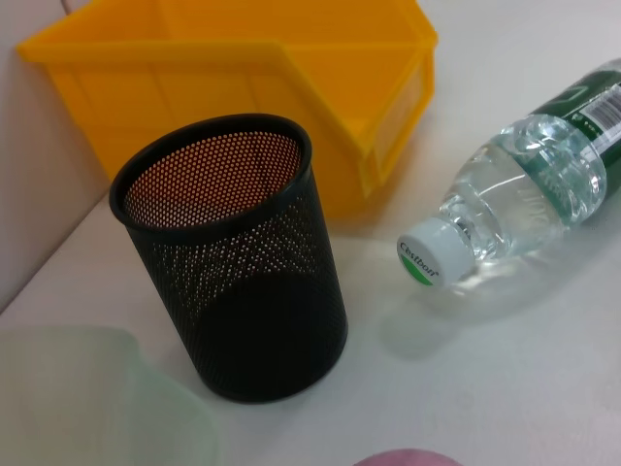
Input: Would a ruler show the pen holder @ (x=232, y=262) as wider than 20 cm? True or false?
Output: false
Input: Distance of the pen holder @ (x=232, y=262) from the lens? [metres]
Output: 0.22 m
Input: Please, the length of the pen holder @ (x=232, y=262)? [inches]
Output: 5 in
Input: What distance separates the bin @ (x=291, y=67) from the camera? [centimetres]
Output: 28 cm
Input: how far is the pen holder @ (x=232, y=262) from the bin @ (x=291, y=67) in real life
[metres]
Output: 0.11 m
